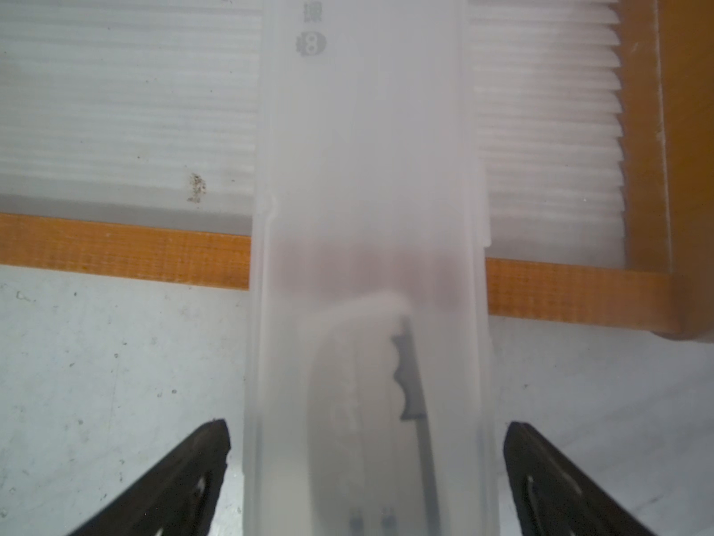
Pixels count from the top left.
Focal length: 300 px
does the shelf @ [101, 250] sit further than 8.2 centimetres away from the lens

yes

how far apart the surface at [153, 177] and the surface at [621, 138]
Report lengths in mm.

215 millimetres

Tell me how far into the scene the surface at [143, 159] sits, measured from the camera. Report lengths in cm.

14.7 centimetres

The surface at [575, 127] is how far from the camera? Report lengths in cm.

13.0 centimetres

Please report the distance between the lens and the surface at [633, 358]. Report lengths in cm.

12.2 centimetres

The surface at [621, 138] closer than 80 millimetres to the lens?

no

